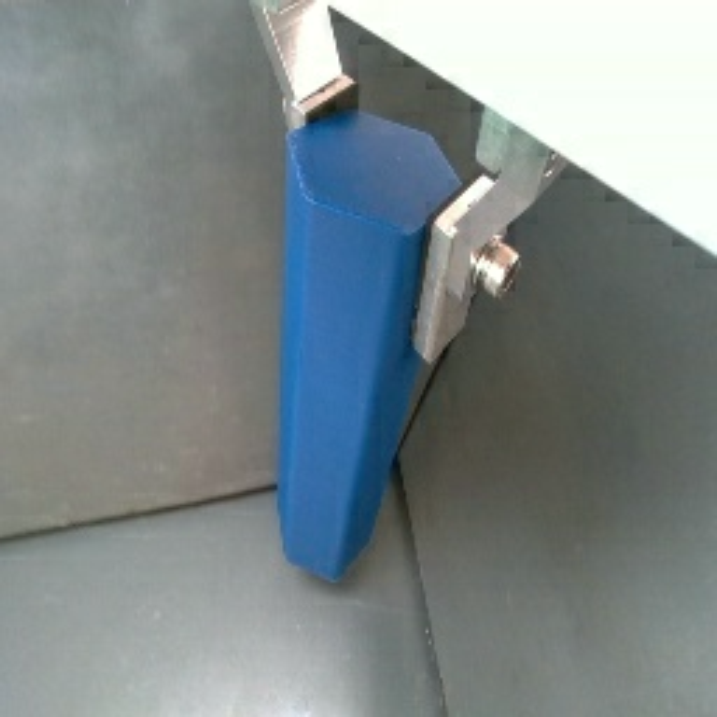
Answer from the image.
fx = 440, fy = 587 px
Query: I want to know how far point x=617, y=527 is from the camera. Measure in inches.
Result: Estimated at 7.0 in.
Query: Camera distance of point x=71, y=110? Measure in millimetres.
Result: Its depth is about 221 mm.
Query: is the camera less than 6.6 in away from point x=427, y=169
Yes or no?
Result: Yes.
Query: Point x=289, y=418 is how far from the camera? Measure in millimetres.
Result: Close to 159 mm.
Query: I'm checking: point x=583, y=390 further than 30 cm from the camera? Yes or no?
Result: No.
